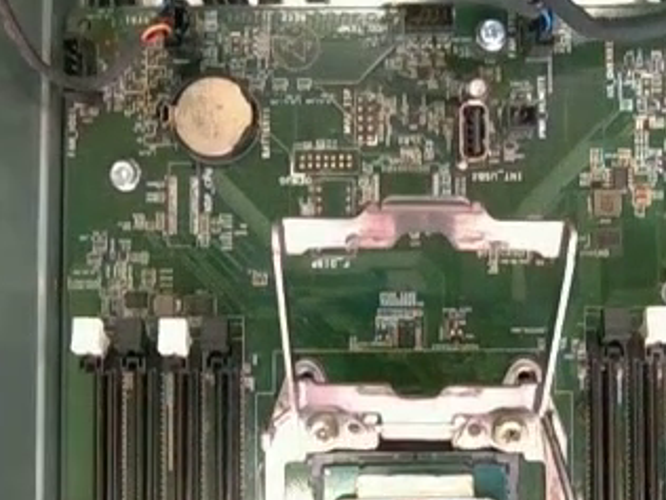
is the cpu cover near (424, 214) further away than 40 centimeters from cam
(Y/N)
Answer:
N
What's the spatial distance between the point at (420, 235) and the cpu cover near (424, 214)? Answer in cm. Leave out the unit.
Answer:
0.5
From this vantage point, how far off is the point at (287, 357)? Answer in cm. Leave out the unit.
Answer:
20.8
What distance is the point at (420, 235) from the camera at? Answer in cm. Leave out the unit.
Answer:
20.9
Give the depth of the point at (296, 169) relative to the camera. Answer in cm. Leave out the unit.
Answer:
21.5
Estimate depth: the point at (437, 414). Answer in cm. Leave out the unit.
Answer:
20.6
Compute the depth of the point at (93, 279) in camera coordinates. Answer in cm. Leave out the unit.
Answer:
21.9
